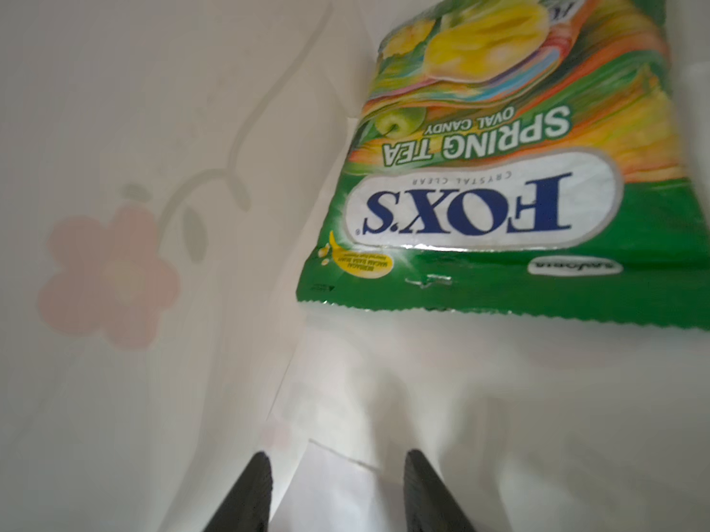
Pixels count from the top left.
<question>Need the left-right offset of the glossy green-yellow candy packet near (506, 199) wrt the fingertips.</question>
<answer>6.3 cm to the right</answer>
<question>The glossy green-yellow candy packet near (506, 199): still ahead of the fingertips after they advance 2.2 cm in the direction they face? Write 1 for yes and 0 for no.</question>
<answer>1</answer>
